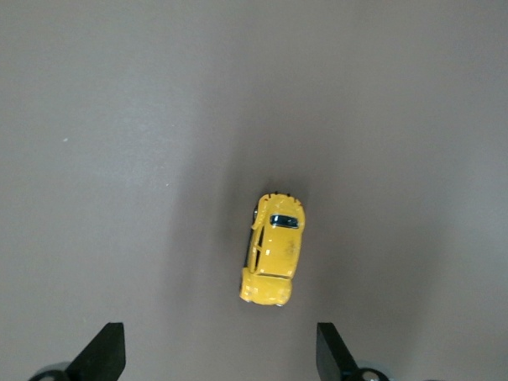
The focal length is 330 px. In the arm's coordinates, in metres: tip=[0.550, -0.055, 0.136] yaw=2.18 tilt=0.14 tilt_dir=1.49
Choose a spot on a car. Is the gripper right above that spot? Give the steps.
Car: at (272, 250)
Spot straight below the gripper: (214, 244)
Offset right in the image ≈ 0.048 m
Offset up in the image ≈ 0.003 m
Image right, in the arm's axes = (cos(yaw), sin(yaw)) = (cos(2.18), sin(2.18)) = (-0.572, 0.820)
Image up, in the arm's axes = (-sin(yaw), cos(yaw)) = (-0.820, -0.572)
Move = offset right * image right + offset up * image up = 0.048 * (-0.572, 0.820) + 0.003 * (-0.820, -0.572) = (-0.030, 0.038) m
New position = tip + move = (0.550, -0.055) + (-0.030, 0.038) = (0.520, -0.017) m
Length of the move = sqrt((-0.030)^2 + 0.038^2) = 0.048 m
Lined up (within 0.02 m)? 0.048 >= 0.02, so no
